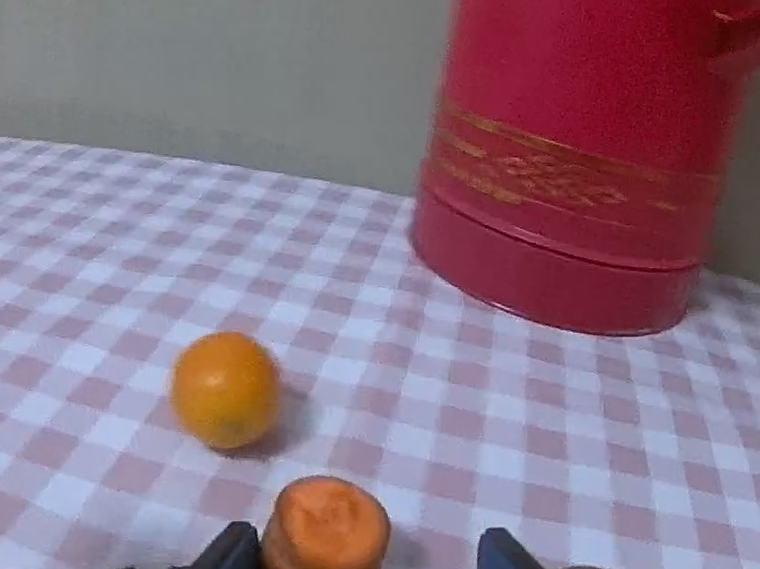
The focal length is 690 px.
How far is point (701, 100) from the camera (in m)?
0.24
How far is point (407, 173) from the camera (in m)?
0.43
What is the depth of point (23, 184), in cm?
35.6
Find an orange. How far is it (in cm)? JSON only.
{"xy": [222, 384], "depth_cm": 19.0}
